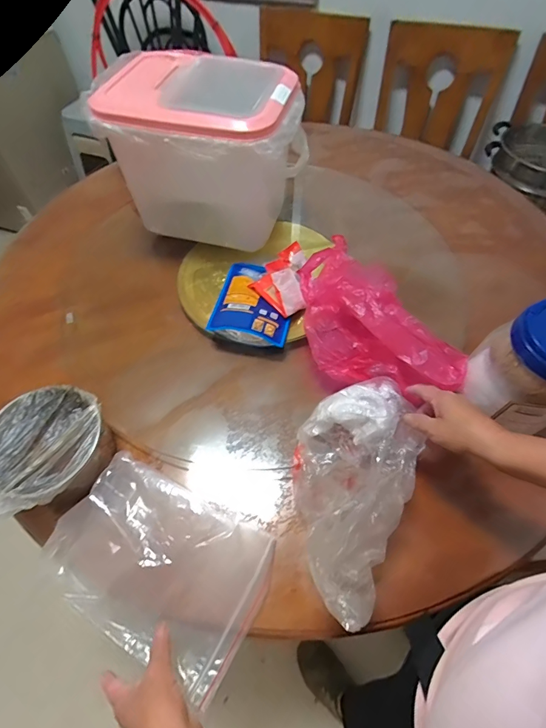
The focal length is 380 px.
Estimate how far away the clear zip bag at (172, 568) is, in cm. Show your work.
Endpoints: (55, 526), (248, 630)
Real size ~ 27.9 cm
Apparent size = sqrt((248 - 55)**2 + (630 - 526)**2) = 219 px
Distance from the camera = focal length * real size / apparent size = 380 * 27.9 / 219 = 48.4 cm
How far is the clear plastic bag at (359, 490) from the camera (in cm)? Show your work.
Endpoints: (388, 379), (330, 613)
Real size ~ 30.8 cm
Apparent size = sqrt((388 - 330)**2 + (613 - 379)**2) = 241 px
Distance from the camera = focal length * real size / apparent size = 380 * 30.8 / 241 = 48.6 cm
